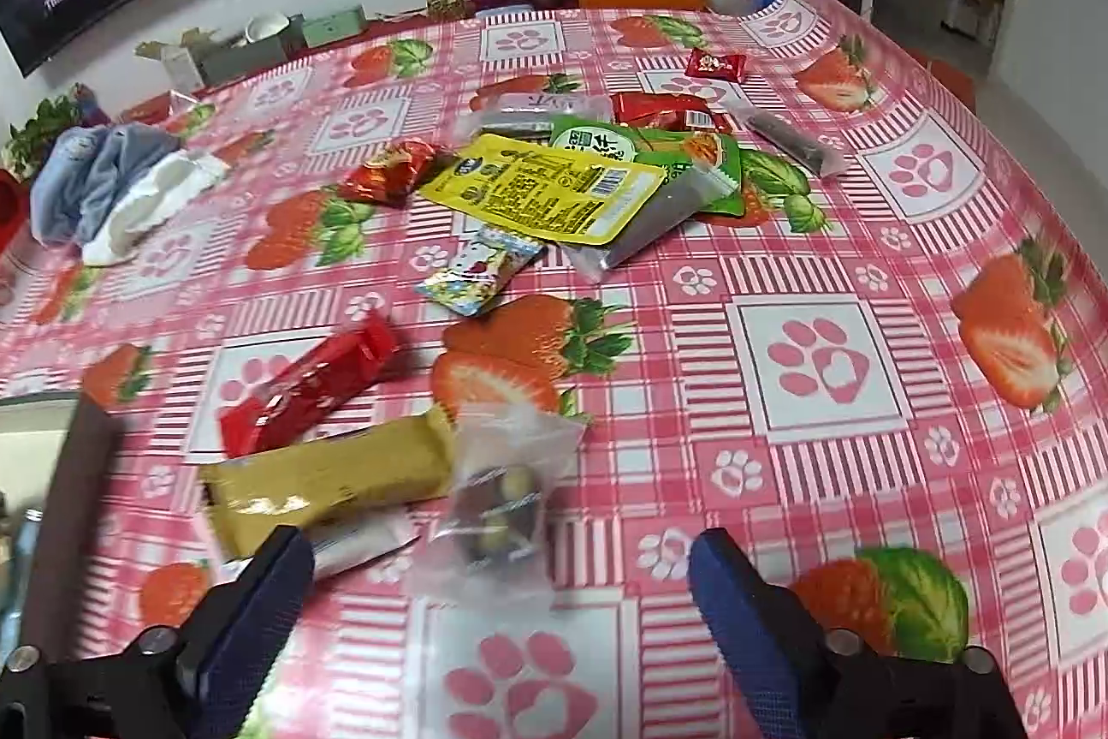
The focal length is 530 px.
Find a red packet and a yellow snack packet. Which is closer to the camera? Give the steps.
Red packet: pixel (345, 363), depth ~ 20.7 cm
Yellow snack packet: pixel (530, 189), depth ~ 26.5 cm
Depths: 20.7 < 26.5
Closer: red packet
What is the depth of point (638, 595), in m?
0.158
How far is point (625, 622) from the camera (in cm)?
15.4
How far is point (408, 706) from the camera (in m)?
0.149
